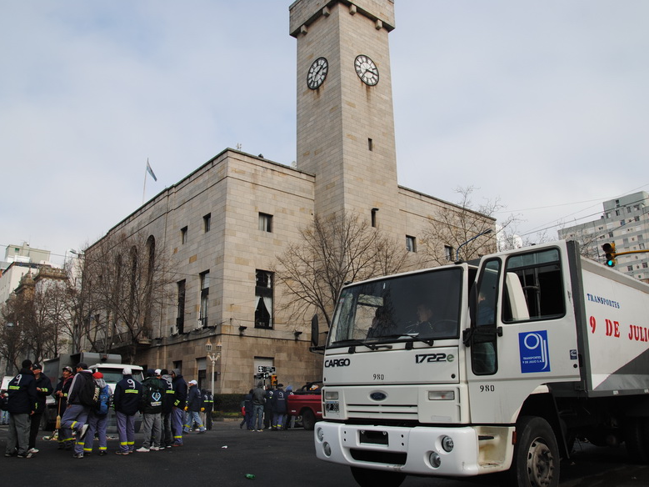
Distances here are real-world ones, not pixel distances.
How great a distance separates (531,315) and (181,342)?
1208 inches

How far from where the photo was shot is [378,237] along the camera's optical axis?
34.1 m

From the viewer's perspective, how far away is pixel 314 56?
3920 cm

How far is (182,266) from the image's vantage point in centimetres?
3643

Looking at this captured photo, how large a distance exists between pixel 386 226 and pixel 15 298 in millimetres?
42238

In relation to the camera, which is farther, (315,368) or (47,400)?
(315,368)

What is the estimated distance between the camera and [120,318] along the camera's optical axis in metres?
39.5

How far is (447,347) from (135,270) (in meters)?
37.0

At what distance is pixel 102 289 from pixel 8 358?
85.8 ft

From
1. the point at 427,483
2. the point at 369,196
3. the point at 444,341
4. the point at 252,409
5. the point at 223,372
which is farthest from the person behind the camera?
the point at 369,196

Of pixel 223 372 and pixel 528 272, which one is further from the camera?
pixel 223 372

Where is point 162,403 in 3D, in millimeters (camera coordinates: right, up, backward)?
(-3776, -3709, -13007)

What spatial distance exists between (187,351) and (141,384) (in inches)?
849

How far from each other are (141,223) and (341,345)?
3910cm

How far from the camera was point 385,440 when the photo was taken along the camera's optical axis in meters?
6.47

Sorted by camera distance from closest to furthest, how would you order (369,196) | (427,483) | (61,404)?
(427,483), (61,404), (369,196)

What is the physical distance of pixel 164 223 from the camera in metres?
39.8

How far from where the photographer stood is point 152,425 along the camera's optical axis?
13.0 metres

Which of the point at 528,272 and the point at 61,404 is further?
the point at 61,404

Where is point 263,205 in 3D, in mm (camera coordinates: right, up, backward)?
(-3693, 2306, -33906)

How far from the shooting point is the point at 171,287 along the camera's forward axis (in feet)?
123

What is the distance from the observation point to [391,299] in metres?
7.37

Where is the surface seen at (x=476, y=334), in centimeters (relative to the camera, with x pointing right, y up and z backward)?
(176, -106, -644)
